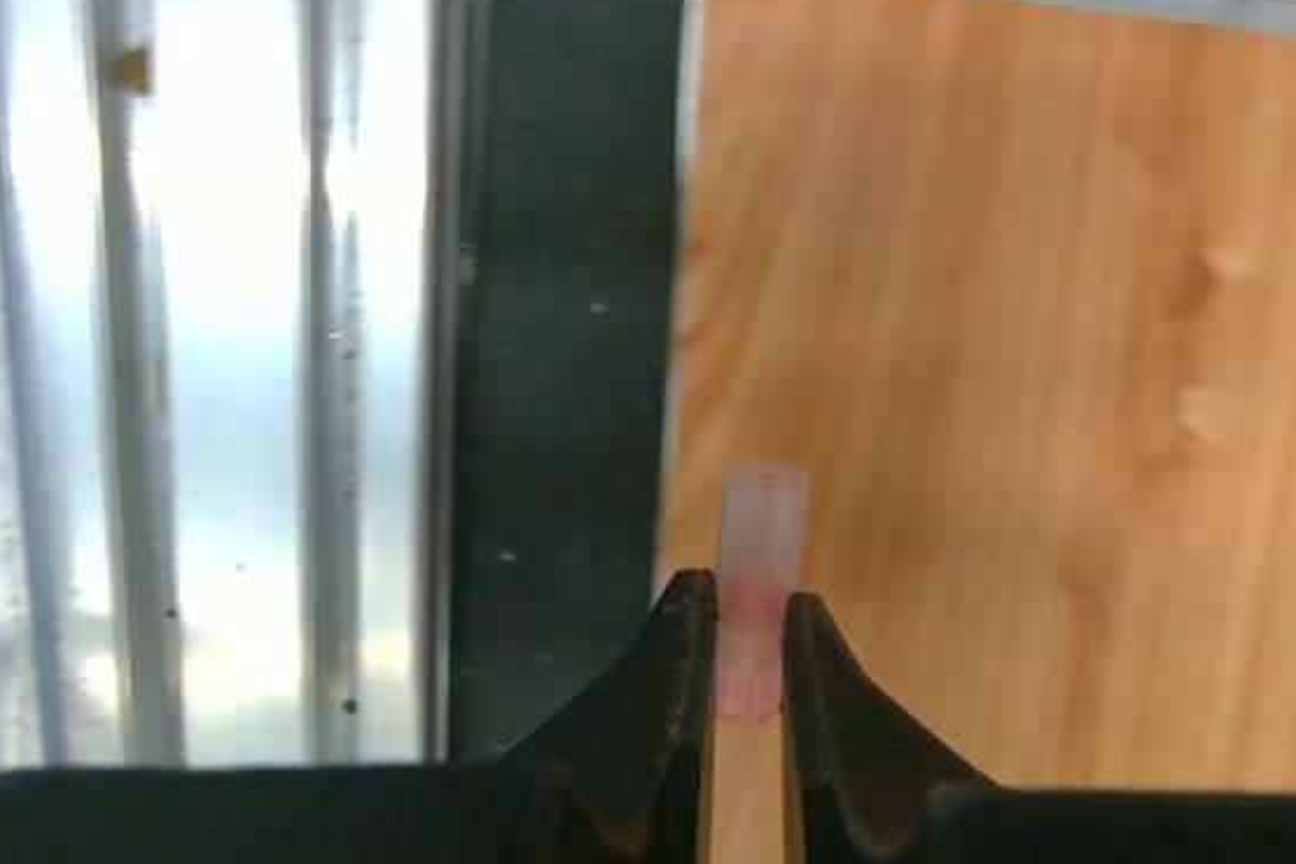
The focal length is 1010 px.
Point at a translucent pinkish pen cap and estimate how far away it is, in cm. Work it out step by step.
Location: (764, 512)
Opposite edges: (743, 720), (769, 462)
Size in pixels = sqrt((769 - 743)^2 + (720 - 462)^2) = 259 px
Real size: about 3.5 cm
Depth = focal length * real size / size in pixels = 1010 * 3.5 / 259 = 13.6 cm
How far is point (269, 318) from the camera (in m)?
0.16
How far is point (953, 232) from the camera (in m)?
0.16
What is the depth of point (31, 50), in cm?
14.2
